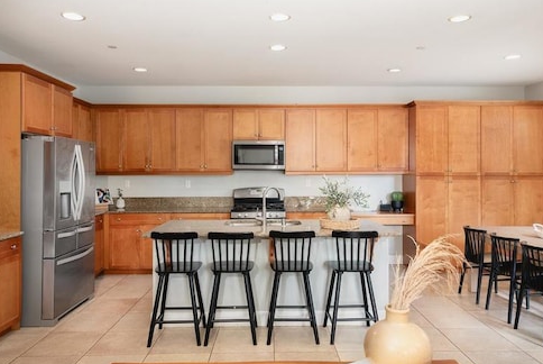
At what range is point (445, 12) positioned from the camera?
3.36 m

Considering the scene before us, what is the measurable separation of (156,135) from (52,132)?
187cm

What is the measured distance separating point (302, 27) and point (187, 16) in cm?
96

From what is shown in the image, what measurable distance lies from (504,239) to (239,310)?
2.54 m

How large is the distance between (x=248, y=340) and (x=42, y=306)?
1.91 m

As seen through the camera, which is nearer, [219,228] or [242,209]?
[219,228]

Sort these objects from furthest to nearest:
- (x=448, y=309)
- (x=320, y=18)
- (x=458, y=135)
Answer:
1. (x=458, y=135)
2. (x=448, y=309)
3. (x=320, y=18)

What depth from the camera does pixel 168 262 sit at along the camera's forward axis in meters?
3.80

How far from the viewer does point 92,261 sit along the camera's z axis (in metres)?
4.79

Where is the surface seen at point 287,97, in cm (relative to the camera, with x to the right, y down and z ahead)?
(24, -124, 640)

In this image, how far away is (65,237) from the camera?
13.7 ft

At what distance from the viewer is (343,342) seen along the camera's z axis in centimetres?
357

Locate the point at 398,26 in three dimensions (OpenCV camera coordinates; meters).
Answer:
(1.08, -1.32, 3.69)

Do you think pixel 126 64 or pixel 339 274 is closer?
pixel 339 274

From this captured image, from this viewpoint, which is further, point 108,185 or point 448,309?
point 108,185

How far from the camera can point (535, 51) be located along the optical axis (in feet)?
14.5

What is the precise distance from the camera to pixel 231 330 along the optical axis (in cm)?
385

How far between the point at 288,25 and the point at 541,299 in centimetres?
392

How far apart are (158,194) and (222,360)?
3.65m

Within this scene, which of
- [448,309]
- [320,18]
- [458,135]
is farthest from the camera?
[458,135]

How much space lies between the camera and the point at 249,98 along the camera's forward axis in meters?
6.37

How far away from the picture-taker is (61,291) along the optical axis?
414cm

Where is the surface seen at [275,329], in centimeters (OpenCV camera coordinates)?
(4, 127, 388)
